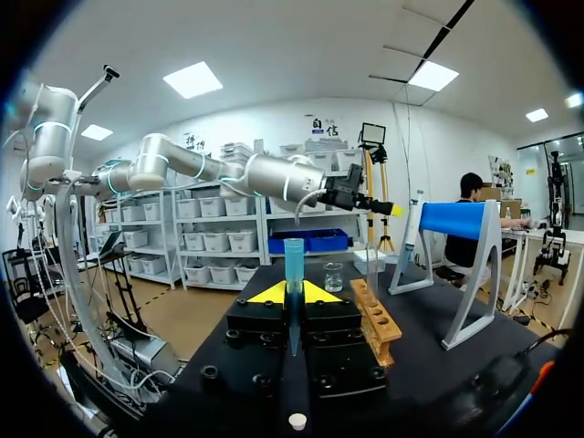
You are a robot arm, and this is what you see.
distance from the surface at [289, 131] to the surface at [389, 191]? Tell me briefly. Straight line: 5 feet.
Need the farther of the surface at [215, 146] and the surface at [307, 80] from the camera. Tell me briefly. Farther: the surface at [215, 146]
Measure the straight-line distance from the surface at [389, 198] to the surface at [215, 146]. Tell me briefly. ~9 feet
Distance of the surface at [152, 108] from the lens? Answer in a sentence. I'd estimate 7 feet.
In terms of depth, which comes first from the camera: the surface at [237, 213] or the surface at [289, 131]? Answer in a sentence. It looks like the surface at [237, 213] is nearer.
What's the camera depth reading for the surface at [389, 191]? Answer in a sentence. It's 8 feet away.
